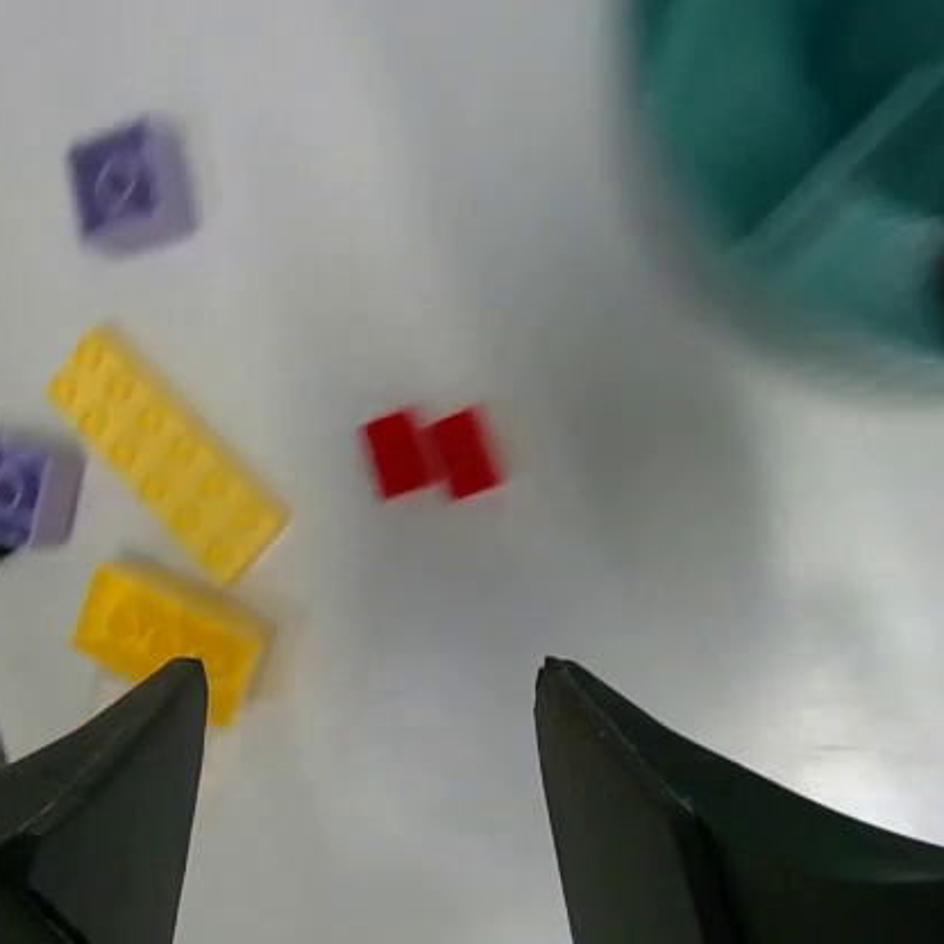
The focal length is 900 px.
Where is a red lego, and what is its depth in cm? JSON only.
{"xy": [461, 443], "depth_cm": 26.2}
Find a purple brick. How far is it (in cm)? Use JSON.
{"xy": [17, 493], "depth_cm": 29.7}
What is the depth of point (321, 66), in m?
0.274
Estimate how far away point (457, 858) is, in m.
0.276
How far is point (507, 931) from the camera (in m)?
0.272
